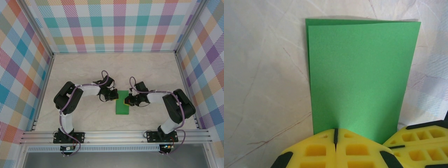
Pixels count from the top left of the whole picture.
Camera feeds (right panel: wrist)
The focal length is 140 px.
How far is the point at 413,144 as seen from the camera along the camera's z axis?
117mm

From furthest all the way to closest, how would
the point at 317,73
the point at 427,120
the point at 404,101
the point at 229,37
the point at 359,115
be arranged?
the point at 427,120 → the point at 404,101 → the point at 359,115 → the point at 317,73 → the point at 229,37

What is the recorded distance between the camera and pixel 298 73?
0.206 ft

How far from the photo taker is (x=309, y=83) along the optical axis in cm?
6.8

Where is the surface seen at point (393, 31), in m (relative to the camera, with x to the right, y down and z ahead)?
(0.040, -0.035, 0.091)

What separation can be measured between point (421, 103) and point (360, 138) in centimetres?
14.7

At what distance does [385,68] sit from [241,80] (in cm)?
8.9

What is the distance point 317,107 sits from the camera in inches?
3.02

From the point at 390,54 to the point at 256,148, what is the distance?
98 mm

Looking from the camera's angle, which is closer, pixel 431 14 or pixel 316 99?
pixel 316 99

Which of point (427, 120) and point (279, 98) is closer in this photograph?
point (279, 98)

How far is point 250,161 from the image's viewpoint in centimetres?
6.4

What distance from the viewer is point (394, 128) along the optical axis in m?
0.15

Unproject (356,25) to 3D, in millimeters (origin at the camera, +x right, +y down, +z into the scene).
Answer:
(12, -31, 72)

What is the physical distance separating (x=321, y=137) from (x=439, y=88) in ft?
0.70

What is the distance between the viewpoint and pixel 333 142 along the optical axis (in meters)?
0.07

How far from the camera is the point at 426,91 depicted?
0.582 ft

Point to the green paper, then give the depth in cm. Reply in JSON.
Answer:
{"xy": [360, 77], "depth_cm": 8.8}
